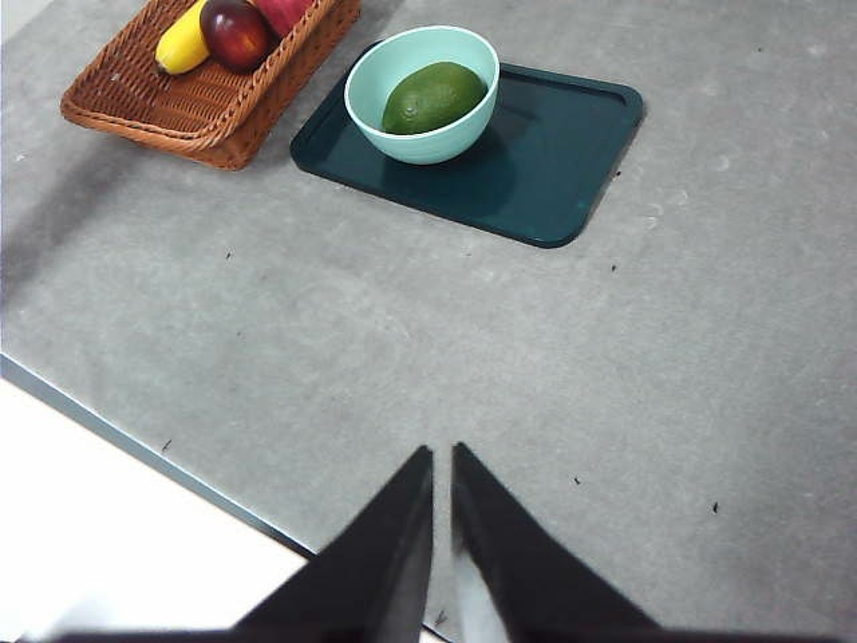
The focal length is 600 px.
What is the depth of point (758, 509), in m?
0.33
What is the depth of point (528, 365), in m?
0.40
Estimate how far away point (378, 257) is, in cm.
46.0
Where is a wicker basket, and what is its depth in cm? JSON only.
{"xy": [202, 101], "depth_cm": 57.7}
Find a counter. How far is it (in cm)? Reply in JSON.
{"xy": [442, 336], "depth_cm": 41.6}
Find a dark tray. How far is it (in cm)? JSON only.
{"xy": [549, 161], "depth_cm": 47.1}
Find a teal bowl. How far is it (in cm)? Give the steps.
Position in the image: (429, 148)
Endpoints: (373, 144), (480, 37)
Size in the image = sqrt((480 - 373)^2 + (144 - 37)^2) = 151 px
Physical size ≈ 12.1 cm
Depth = focal length * physical size / size in the image = 600 * 12.1 / 151 = 48.1 cm
